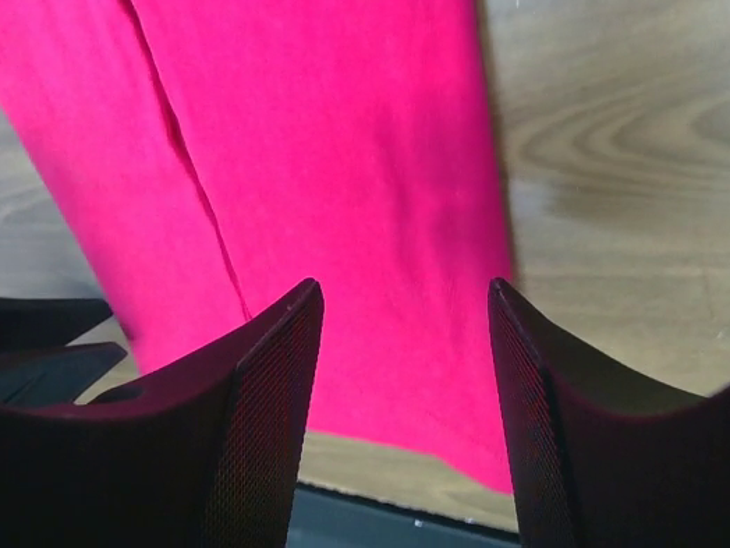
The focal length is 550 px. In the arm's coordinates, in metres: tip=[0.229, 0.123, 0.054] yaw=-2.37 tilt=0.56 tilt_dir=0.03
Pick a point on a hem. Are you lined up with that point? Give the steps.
Hem: pixel (443, 449)
Going straight down, the gripper lands at: (455, 224)
Error right in the image ≈ -0.005 m
Error up in the image ≈ -0.117 m
Image right, in the arm's axes = (cos(yaw), sin(yaw)) = (cos(-2.37), sin(-2.37)) = (-0.717, -0.697)
Image up, in the arm's axes = (-sin(yaw), cos(yaw)) = (0.697, -0.717)
Move = error right × image right + error up × image up = -0.005 × (-0.717, -0.697) + (-0.117) × (0.697, -0.717) = (-0.078, 0.087) m
New position = tip + move = (0.229, 0.123) + (-0.078, 0.087) = (0.151, 0.210) m
Length of the move = √((-0.078)² + 0.087²) = 0.117 m
Lined up (within 0.02 m)? 0.117 ≥ 0.02, so no
